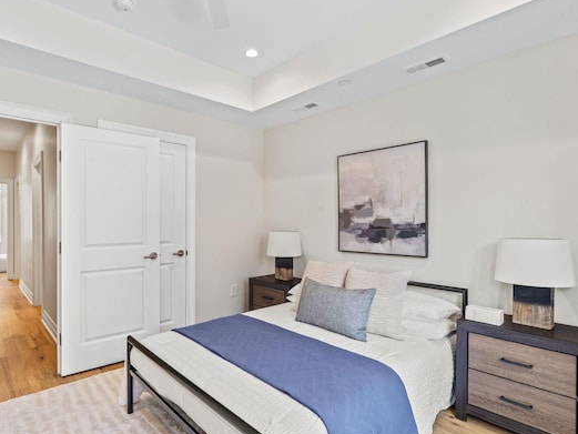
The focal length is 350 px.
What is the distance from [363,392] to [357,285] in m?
1.17

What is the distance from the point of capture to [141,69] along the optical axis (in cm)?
294

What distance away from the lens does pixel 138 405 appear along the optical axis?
93.9 inches

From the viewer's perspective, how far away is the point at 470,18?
225cm

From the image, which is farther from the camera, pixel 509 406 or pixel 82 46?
pixel 82 46

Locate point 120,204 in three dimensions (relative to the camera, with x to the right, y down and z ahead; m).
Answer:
(-1.56, -0.11, 3.15)

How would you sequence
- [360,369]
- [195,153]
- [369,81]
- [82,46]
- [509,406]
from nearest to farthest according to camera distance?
[360,369] → [509,406] → [82,46] → [369,81] → [195,153]

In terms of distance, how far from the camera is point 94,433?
6.75 feet

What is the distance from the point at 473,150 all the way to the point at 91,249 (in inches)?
128

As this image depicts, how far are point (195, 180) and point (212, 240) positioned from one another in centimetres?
72

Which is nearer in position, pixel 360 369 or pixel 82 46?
pixel 360 369

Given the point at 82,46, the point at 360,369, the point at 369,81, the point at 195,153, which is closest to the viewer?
the point at 360,369

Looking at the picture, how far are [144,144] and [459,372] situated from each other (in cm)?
317

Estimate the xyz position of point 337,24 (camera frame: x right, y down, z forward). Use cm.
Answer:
(37, -151, 284)

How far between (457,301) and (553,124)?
4.50ft

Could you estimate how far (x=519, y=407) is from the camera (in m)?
2.16

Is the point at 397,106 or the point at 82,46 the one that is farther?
the point at 397,106

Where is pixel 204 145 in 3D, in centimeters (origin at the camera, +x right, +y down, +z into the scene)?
(-96, -80, 394)

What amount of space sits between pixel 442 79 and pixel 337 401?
8.41 ft

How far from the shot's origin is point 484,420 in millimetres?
2292

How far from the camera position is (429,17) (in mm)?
2430

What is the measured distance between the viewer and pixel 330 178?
3790 millimetres

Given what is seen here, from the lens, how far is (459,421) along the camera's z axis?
236 centimetres
